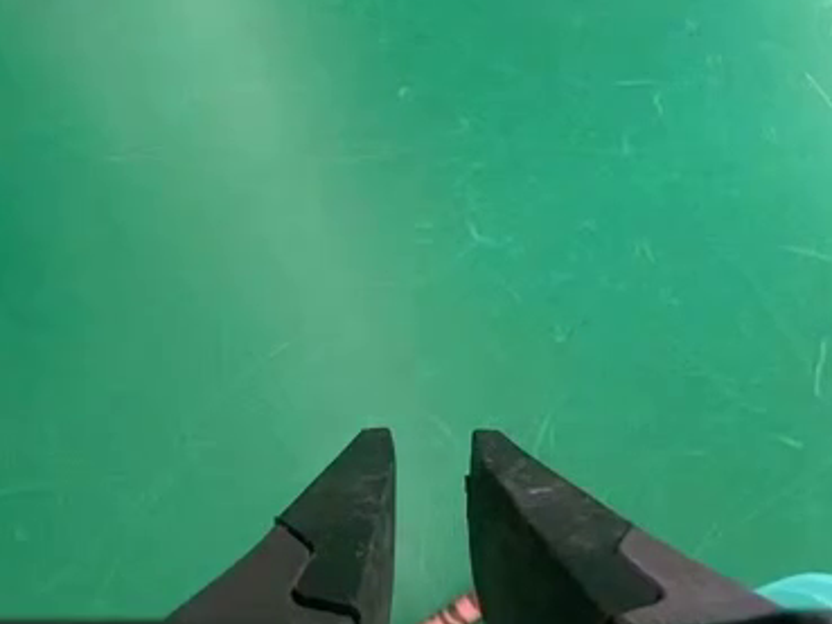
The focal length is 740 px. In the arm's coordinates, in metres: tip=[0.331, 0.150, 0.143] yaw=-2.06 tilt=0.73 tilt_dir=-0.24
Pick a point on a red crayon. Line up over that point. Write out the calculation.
Red crayon: pixel (456, 618)
Where the gripper would land: (500, 545)
Offset right in the image ≈ -0.015 m
Offset up in the image ≈ -0.023 m
Image right, in the arm's axes = (cos(yaw), sin(yaw)) = (cos(-2.06), sin(-2.06)) = (-0.470, -0.883)
Image up, in the arm's axes = (-sin(yaw), cos(yaw)) = (0.883, -0.470)
Move = offset right · image right + offset up · image up = -0.015 · (-0.470, -0.883) + (-0.023) · (0.883, -0.470) = (-0.013, 0.024) m
Target = tip + move = (0.331, 0.150) + (-0.013, 0.024) = (0.318, 0.174) m
Distance to move = √((-0.013)² + 0.024²) = 0.027 m
Lined up before moving (within 0.02 m)? 0.027 ≥ 0.02, so no
